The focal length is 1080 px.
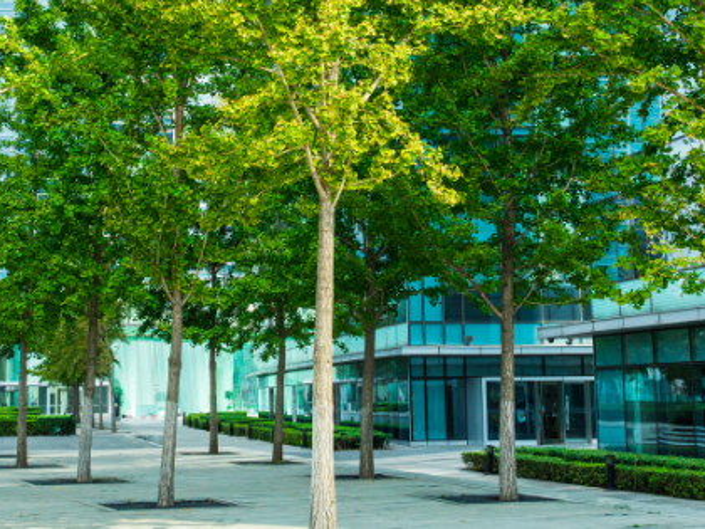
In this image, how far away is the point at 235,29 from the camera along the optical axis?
1467 centimetres

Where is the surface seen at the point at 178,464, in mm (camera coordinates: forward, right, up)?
(30094, -4877, -5618)

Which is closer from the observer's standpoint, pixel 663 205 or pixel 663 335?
pixel 663 205

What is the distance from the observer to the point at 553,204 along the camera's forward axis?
63.7 ft

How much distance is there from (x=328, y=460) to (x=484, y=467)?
13.8 metres

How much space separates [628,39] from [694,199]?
2.42 metres

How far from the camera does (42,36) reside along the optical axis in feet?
74.3

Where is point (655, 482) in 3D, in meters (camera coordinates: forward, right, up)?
(21.33, 5.70, -4.14)

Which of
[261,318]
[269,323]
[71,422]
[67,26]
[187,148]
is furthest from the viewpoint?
[71,422]

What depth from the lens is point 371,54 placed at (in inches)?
572

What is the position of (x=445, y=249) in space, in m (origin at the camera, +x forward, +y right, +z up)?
(19.85, 1.66, 0.27)

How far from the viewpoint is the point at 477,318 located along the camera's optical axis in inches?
1570

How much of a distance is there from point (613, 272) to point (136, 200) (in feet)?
67.5

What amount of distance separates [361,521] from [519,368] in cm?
2445

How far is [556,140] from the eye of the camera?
20.0m

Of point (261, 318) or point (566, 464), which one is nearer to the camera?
point (566, 464)

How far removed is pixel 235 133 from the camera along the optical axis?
49.2ft

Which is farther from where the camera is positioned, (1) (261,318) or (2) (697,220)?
(1) (261,318)

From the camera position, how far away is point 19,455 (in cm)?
2795

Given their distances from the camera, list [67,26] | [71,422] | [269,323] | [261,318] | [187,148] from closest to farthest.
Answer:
[187,148], [67,26], [261,318], [269,323], [71,422]

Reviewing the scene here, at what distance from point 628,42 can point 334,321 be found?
1167cm

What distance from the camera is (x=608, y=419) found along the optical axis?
1084 inches

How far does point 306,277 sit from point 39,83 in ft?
31.2
